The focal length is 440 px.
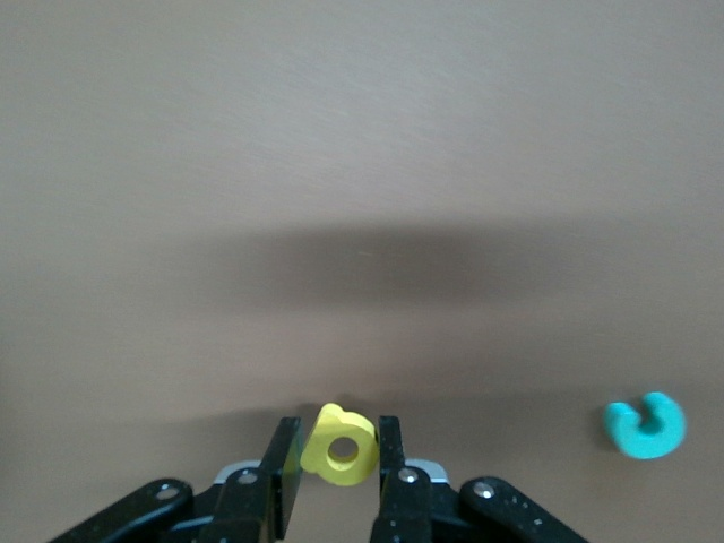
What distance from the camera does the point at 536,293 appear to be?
6.22 inches

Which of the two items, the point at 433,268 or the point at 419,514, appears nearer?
the point at 419,514

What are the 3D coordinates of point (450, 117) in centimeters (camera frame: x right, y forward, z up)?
(2.9, 14.8, 5.4)

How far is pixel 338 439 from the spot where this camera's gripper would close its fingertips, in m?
0.004

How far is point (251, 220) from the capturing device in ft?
0.513

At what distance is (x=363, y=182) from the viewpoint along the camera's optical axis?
153mm

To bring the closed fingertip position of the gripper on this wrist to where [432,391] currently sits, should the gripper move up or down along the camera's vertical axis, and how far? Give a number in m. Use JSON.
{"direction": "up", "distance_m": 0.019}

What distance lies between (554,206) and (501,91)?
43 millimetres

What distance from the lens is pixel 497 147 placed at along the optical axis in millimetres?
149

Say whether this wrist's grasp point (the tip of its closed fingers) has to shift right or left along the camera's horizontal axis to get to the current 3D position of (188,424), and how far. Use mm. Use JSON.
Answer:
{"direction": "left", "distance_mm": 59}

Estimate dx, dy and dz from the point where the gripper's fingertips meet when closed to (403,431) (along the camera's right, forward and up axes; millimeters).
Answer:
(25, 5, 2)

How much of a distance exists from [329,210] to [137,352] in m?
0.092

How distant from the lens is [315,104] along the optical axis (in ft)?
0.488

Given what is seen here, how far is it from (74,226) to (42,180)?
19 millimetres

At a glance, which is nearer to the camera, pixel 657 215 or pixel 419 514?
pixel 419 514

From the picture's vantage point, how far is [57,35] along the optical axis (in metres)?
0.147

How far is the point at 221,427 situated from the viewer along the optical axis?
0.171 metres

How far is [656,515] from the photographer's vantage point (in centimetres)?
17.2

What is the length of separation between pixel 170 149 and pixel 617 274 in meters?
0.164

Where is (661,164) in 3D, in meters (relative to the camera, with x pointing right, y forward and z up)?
(0.101, 0.149, 0.038)

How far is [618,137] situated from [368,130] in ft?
0.279

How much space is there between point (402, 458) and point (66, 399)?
0.136 m

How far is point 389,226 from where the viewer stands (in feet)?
0.510

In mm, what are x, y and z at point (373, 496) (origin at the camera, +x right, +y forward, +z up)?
(3, 174, -88)
